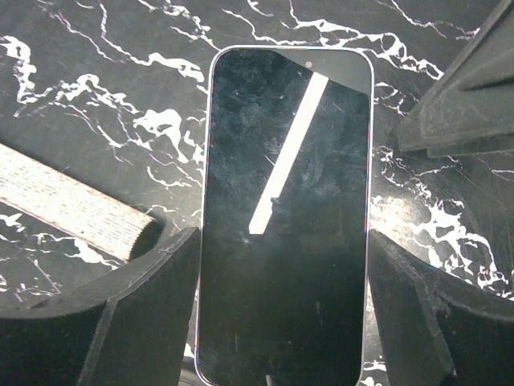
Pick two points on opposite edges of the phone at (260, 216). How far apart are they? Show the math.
True span ≈ 6.8 cm
Edge pixels: (202, 214), (366, 221)
Span in pixels = √((366 − 202)² + (221 − 214)²) = 164 px
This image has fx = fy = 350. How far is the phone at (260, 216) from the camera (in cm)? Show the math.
Depth = focal length × true span ÷ span in pixels = 350 × 6.8 ÷ 164 = 14.5 cm
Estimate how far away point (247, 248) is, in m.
0.147
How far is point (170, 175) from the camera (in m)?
0.296
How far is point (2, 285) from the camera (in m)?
0.284
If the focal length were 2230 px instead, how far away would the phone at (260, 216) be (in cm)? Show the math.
Depth = focal length × true span ÷ span in pixels = 2230 × 6.8 ÷ 164 = 92.5 cm
